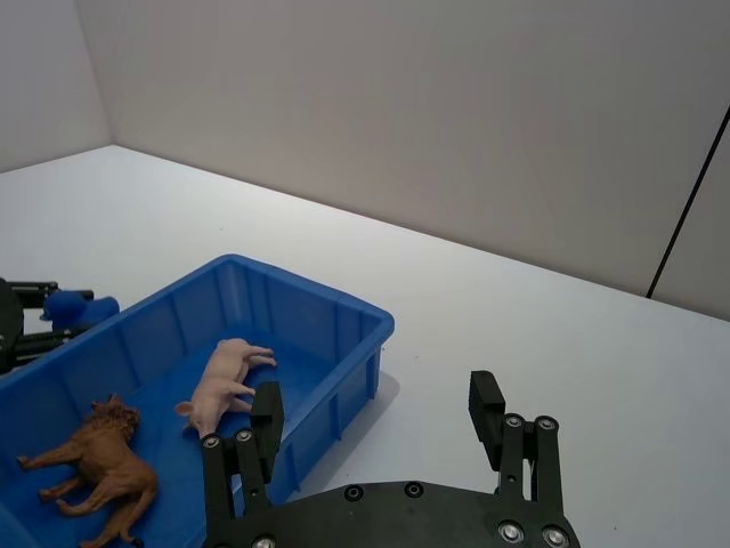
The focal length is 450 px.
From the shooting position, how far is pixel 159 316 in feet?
1.167

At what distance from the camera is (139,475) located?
0.901 ft

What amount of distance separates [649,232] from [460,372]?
25.9 centimetres

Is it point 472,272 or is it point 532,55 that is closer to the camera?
point 532,55

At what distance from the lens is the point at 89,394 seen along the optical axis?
0.320 meters

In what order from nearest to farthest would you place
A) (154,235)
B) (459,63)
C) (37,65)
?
(459,63)
(154,235)
(37,65)

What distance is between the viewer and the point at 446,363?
1.317 feet

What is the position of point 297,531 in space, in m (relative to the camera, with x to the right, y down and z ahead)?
(-0.015, 0.060, 0.104)

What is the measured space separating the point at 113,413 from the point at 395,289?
0.293m

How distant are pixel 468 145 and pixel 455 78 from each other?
0.076 m

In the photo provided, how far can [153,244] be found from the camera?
0.574 m

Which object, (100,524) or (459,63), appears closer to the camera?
(100,524)

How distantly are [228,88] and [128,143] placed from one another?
0.339 m

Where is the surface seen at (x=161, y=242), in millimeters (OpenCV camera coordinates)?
(-261, -41, 579)

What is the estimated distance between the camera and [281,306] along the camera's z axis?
15.58 inches

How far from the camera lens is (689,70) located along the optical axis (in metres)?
0.388

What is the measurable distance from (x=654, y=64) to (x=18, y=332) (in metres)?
0.575

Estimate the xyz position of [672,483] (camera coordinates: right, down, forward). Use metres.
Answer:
(0.213, 0.144, 0.306)

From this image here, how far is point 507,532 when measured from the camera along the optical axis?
0.335ft

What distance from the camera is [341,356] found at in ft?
1.253

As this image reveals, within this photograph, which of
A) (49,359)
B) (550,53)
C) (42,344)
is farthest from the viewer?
(550,53)

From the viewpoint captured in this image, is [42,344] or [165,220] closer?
[42,344]

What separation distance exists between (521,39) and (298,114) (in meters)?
0.314
